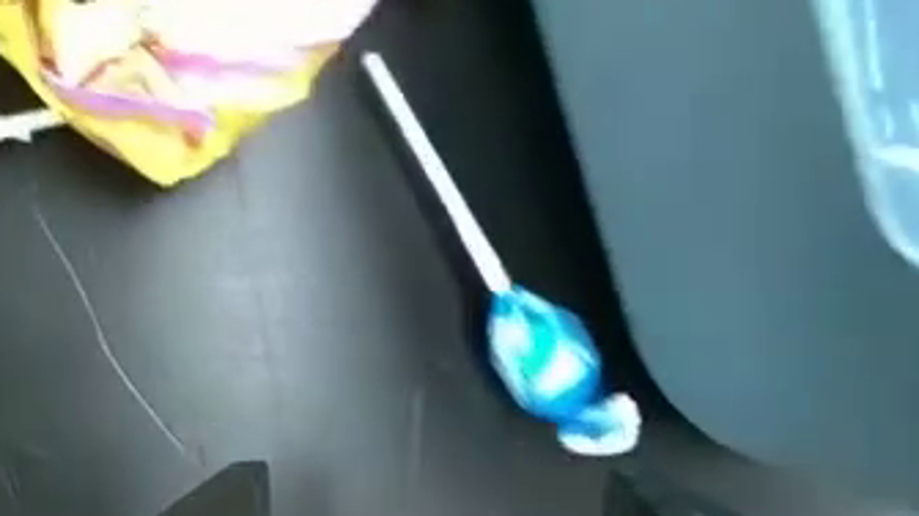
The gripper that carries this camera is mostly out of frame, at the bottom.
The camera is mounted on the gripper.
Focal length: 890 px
How far across, left or right, is the thin white lollipop stick at (475, 240) from the jaws?
Right 0.5 in.
how much further does the gripper need to advance to be level with the thin white lollipop stick at (475, 240)
2.9 in.
how much up/down does the arm need to go, in the gripper's own frame, to face the thin white lollipop stick at (475, 240) straight on
Up 0.6 in.
